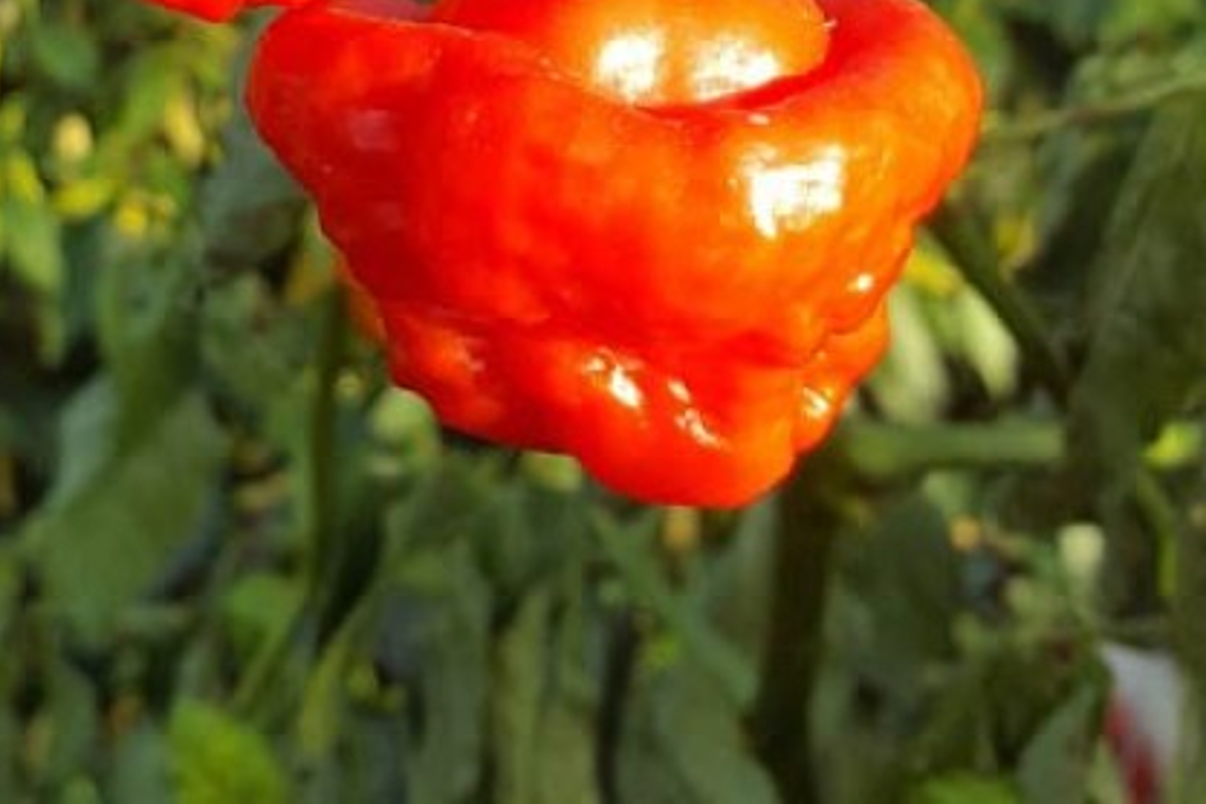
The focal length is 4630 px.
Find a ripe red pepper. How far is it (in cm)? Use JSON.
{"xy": [626, 198], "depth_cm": 30.5}
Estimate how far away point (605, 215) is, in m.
0.30
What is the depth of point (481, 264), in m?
0.31
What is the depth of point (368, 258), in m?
0.32
